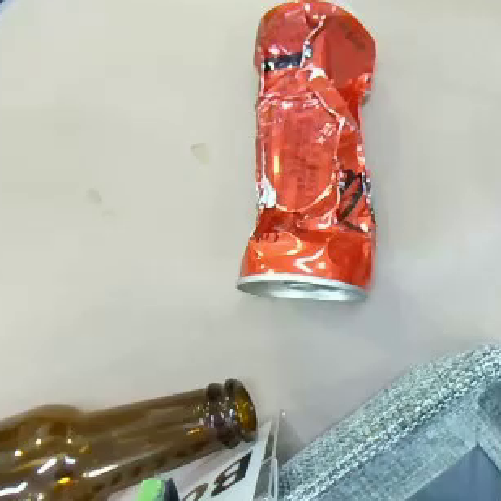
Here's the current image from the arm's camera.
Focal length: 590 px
From this vantage point, how far off is the crushed red can at [310, 149]? No need to be exact. Say it as you would aloud.
Answer: Twenty-two centimetres
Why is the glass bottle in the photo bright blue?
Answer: The glass bottle is brown rather than bright blue.
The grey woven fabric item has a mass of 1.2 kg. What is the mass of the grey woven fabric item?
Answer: The grey woven fabric item has a mass of 1.2 kg.
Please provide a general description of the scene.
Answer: A crushed red can lies on a pale, plain surface, with part of a brown glass bottle at the lower left. A grey woven fabric item occupies the lower right corner, and a partly visible clear and white item with dark lettering sits at the bottom edge.
Judging by the image, how wide do you think the crushed red can at [310, 149] is? No need to be exact. Say it as you would aloud.
Answer: Four centimetres
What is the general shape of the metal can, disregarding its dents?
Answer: The can is generally cylindrical.
